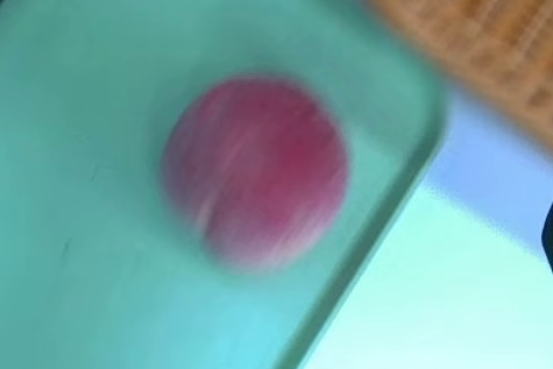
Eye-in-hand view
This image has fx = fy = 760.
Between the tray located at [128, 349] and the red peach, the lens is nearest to the red peach.
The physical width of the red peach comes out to 62 millimetres.
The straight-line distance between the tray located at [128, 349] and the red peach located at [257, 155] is 107 millimetres.
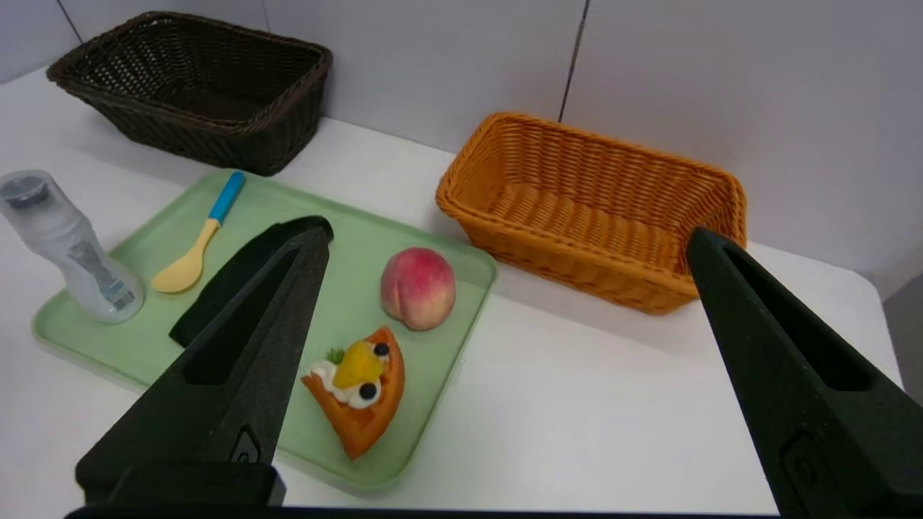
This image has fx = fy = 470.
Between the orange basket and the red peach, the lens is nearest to the red peach.
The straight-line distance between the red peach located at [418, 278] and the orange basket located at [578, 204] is 260 millimetres.
